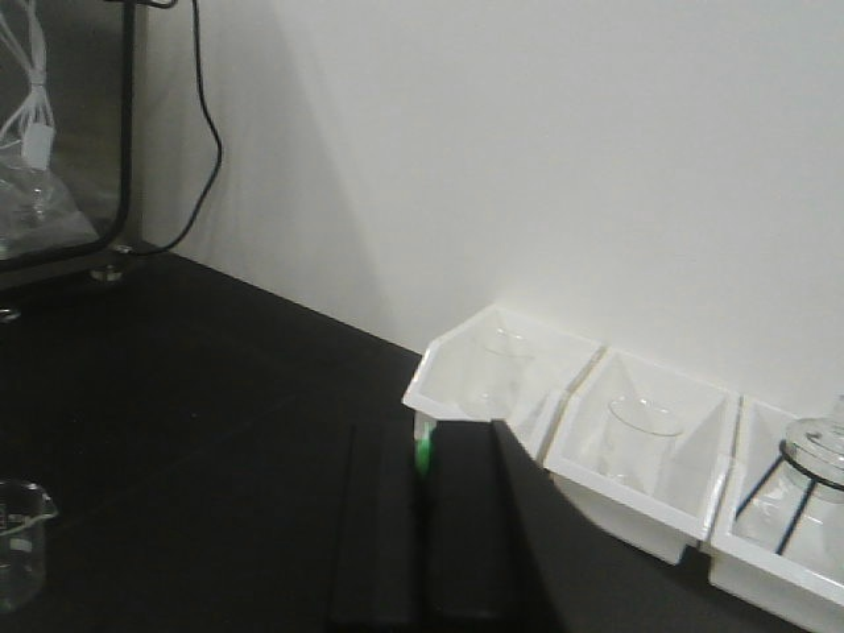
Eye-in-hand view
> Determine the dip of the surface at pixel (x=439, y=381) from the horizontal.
83°
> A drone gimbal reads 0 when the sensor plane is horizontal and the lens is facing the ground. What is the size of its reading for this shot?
68°
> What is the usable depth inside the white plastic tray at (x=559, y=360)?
10.2 centimetres
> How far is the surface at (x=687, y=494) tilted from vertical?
14°
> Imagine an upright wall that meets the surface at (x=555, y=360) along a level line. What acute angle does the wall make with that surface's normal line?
65°
